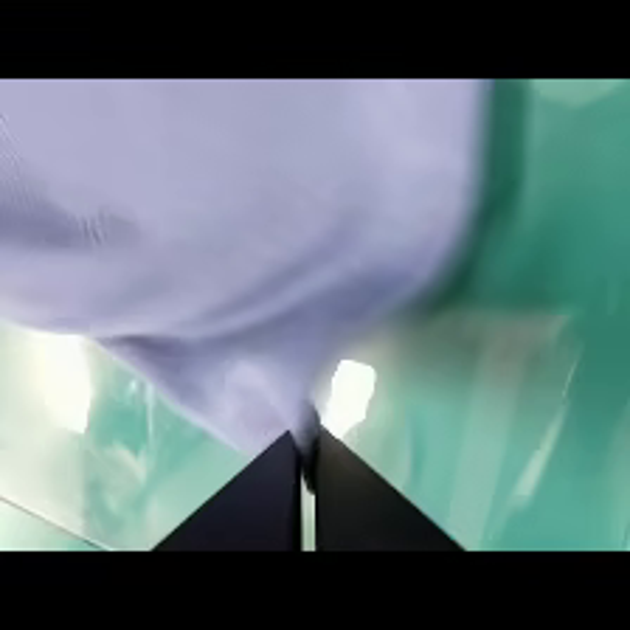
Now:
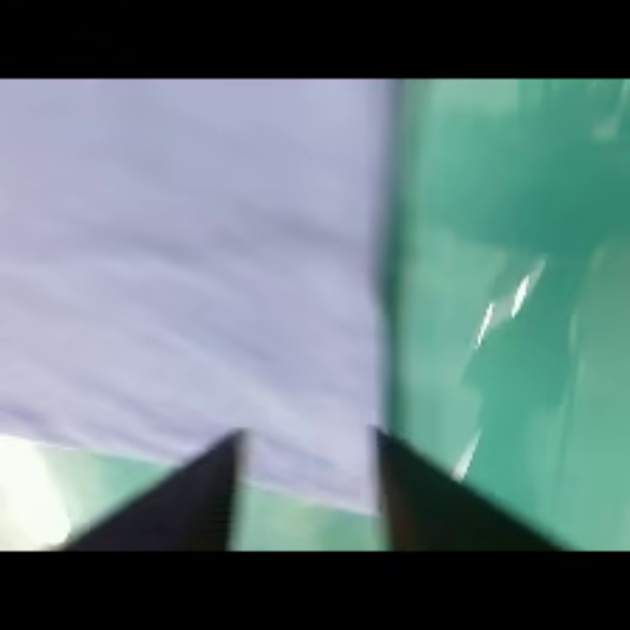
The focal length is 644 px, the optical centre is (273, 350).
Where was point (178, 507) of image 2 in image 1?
on the gripper
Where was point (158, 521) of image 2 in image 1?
on the gripper
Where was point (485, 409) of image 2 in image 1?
out of view
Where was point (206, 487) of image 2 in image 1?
on the gripper
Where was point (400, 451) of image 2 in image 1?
on the gripper
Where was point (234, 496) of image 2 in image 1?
on the gripper
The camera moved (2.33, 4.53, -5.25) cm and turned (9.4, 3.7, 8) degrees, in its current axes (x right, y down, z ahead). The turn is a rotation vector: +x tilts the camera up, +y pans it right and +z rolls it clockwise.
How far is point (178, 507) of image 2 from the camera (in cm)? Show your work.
Match in image 1: it moves with the camera, so can't triangulate
Depth ≈ 12.0 cm
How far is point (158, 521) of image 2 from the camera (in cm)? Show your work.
Match in image 1: it moves with the camera, so can't triangulate
Depth ≈ 11.3 cm
